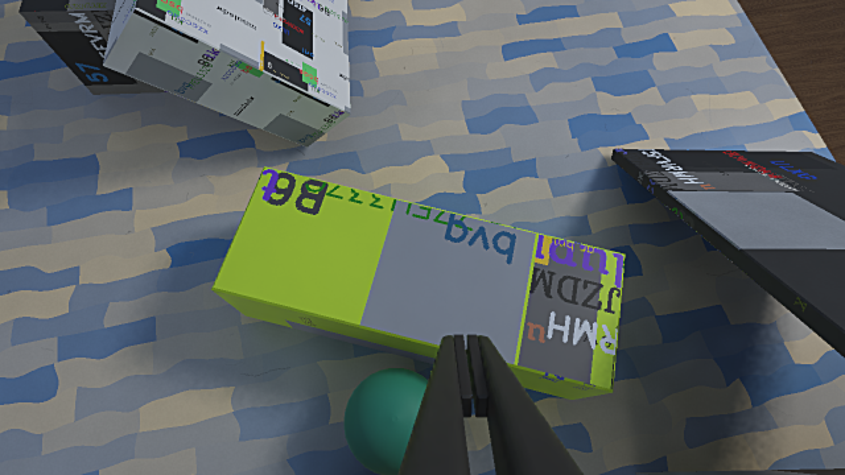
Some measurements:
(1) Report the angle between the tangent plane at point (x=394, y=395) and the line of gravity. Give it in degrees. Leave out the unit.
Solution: 65
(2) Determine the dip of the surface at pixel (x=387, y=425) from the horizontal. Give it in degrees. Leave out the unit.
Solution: 10
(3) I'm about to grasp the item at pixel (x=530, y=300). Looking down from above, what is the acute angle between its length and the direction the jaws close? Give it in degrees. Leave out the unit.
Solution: 13
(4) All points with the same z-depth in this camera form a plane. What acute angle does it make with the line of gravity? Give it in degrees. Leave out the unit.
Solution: 68
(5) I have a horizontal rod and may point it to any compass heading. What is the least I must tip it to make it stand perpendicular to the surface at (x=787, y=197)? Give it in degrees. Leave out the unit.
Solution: 50
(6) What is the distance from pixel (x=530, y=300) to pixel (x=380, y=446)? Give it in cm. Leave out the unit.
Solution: 7
